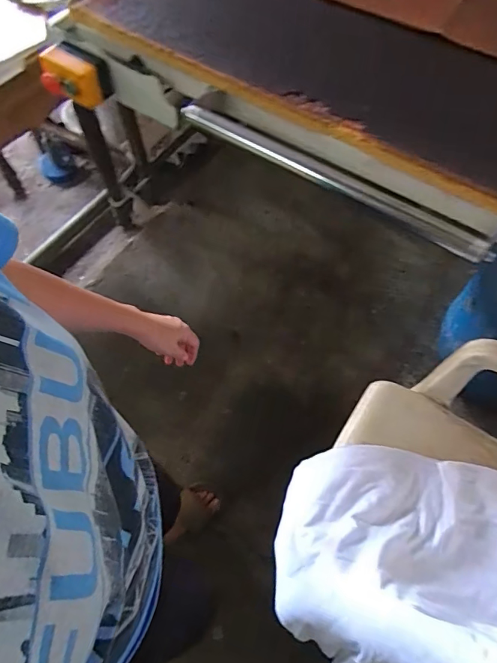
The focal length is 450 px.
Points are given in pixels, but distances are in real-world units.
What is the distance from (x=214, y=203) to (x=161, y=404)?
861mm

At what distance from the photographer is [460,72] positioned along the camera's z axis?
843 millimetres

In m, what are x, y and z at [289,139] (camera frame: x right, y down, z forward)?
(0.071, -0.334, 0.778)

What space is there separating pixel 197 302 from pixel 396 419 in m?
0.858

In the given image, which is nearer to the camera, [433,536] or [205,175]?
[433,536]

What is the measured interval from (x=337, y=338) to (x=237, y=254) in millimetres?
507

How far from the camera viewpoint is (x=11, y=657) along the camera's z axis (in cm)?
19.8

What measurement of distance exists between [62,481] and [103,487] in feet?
0.174

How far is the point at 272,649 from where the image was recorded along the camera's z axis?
43.86 inches

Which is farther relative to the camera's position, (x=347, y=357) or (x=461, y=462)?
(x=347, y=357)

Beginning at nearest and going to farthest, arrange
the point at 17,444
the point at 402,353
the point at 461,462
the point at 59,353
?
the point at 17,444, the point at 59,353, the point at 461,462, the point at 402,353

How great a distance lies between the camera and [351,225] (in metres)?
1.708

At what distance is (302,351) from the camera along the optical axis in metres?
1.475

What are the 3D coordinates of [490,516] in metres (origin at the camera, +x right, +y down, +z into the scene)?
(0.459, 0.350, 0.850)

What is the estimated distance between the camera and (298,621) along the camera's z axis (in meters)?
0.694

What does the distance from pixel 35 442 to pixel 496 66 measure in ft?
3.155

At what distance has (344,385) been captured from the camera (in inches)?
55.32

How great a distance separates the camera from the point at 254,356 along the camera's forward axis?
1.475 m

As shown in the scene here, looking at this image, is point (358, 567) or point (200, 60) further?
point (200, 60)

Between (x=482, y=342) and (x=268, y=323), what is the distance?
0.793 m

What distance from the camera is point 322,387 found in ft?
4.622

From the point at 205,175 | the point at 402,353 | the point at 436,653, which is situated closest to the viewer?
the point at 436,653

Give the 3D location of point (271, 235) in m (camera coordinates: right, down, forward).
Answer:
(0.087, -0.373, 1.735)
